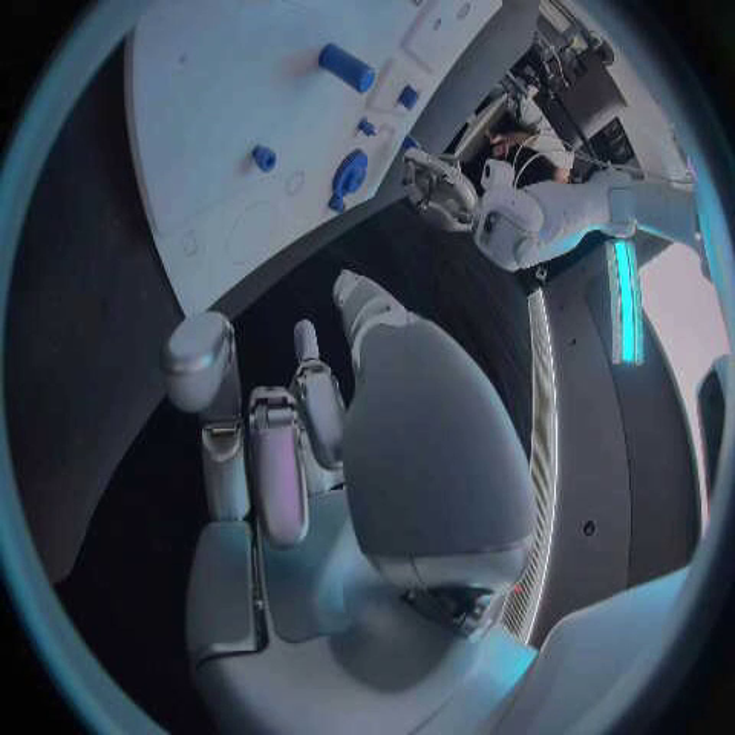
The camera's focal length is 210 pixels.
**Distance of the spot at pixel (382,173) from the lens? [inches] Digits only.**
12.8

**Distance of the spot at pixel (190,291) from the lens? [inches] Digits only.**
5.9

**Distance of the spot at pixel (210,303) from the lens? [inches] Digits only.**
7.5

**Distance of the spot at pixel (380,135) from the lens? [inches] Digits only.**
8.6

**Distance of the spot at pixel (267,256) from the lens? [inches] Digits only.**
9.1

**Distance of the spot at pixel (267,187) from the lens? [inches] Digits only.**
5.9

